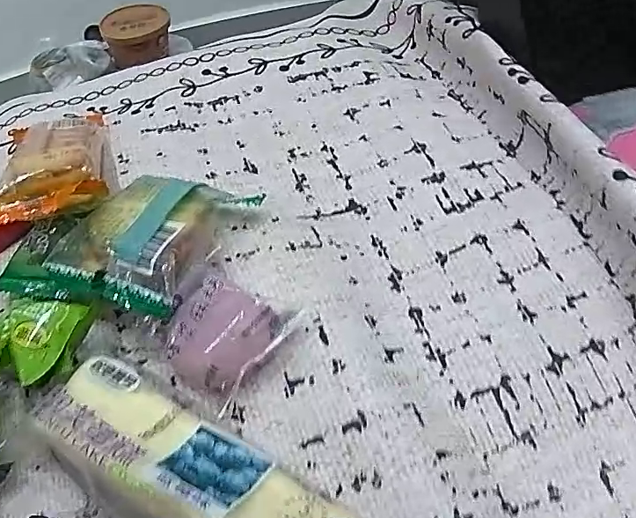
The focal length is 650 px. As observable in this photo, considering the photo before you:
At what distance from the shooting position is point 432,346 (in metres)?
0.244

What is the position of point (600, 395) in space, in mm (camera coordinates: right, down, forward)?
(104, 44, 219)

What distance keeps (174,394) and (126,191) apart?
0.306ft

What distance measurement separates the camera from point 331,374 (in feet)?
0.752

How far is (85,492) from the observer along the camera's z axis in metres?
0.205

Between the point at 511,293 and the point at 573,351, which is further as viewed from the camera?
the point at 511,293

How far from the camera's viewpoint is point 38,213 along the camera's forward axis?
252 millimetres

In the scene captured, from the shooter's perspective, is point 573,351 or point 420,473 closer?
point 420,473

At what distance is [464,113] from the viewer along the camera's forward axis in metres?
0.334

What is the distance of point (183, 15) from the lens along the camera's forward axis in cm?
133.3

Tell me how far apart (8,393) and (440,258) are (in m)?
0.181

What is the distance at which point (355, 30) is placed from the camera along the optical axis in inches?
16.49

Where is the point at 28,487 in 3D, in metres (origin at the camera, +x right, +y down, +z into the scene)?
(-0.104, 0.082, 0.211)

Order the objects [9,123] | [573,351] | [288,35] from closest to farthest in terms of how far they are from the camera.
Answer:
[573,351] → [9,123] → [288,35]

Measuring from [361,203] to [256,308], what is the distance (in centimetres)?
9.2

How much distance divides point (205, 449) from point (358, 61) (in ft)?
0.846

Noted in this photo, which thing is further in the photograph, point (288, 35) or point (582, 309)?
point (288, 35)

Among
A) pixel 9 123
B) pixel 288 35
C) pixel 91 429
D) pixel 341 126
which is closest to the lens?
pixel 91 429

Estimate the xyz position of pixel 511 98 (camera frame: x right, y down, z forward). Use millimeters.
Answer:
(94, -78, 299)

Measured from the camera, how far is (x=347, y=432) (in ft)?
0.699

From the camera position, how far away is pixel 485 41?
31.2 centimetres

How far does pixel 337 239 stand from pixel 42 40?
1.221 m

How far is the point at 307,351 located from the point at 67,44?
1133 millimetres
